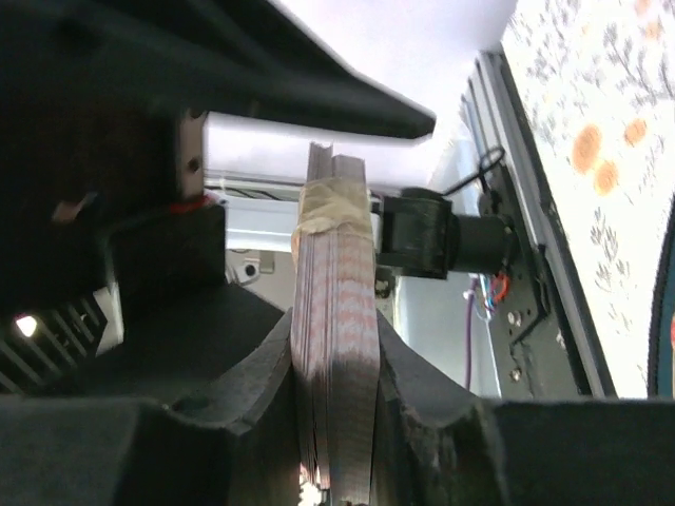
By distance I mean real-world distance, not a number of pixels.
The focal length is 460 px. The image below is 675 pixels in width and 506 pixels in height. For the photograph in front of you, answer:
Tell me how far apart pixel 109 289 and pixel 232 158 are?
2.181 feet

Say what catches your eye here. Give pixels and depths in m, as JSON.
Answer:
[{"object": "cards", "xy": [333, 242], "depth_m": 0.110}]

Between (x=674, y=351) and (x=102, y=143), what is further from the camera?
(x=674, y=351)

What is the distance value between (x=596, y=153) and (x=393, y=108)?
313mm

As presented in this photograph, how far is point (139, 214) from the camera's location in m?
0.161

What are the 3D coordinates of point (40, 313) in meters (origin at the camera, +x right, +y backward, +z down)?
(-0.099, -0.150, 0.020)

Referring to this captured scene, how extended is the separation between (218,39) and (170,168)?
6.3 centimetres

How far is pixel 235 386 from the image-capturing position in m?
0.081

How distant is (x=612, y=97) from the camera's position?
34.4cm

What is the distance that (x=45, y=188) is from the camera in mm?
129

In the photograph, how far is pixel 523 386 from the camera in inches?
16.69

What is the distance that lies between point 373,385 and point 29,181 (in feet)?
0.360

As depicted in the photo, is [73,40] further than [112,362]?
No

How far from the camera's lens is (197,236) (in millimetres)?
181

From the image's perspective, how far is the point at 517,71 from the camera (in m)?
0.513

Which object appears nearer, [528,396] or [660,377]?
[660,377]

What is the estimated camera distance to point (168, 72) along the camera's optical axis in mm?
100

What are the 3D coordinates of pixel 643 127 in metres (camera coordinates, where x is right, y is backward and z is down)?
(0.208, -0.307, -0.086)
